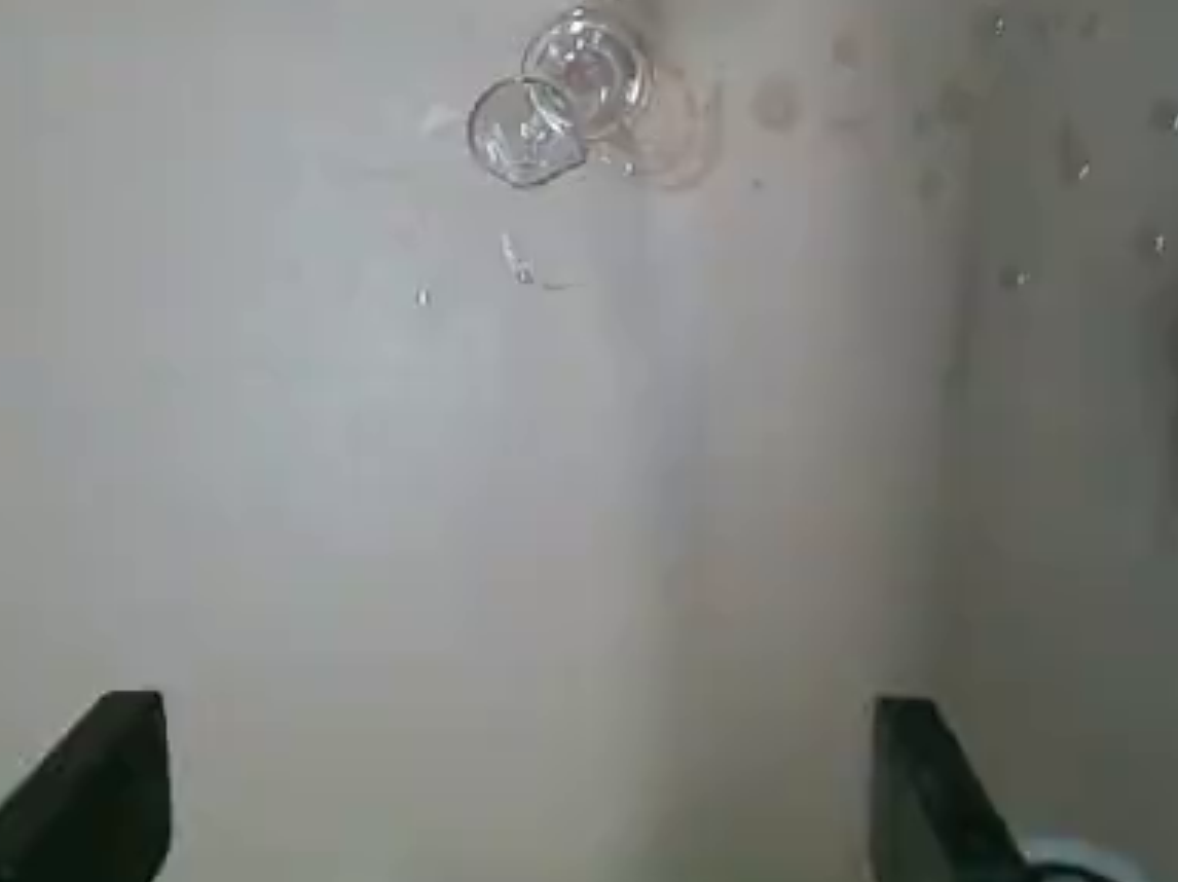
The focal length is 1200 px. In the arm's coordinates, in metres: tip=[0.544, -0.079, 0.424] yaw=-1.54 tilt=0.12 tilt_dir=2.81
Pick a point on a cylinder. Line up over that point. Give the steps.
Cylinder: pixel (568, 103)
Where the gripper would land: (626, 218)
Error right in the image ≈ -0.026 m
Error up in the image ≈ 0.054 m
Image right, in the arm's axes = (cos(yaw), sin(yaw)) = (cos(-1.54), sin(-1.54)) = (0.031, -1.000)
Image up, in the arm's axes = (-sin(yaw), cos(yaw)) = (1.000, 0.031)
Move = error right × image right + error up × image up = -0.026 × (0.031, -1.000) + 0.054 × (1.000, 0.031) = (0.053, 0.028) m
Target = tip + move = (0.544, -0.079) + (0.053, 0.028) = (0.597, -0.051) m
Length of the move = √(0.053² + 0.028²) = 0.060 m
Lined up already (within 0.02 m)? 0.060 ≥ 0.02, so no
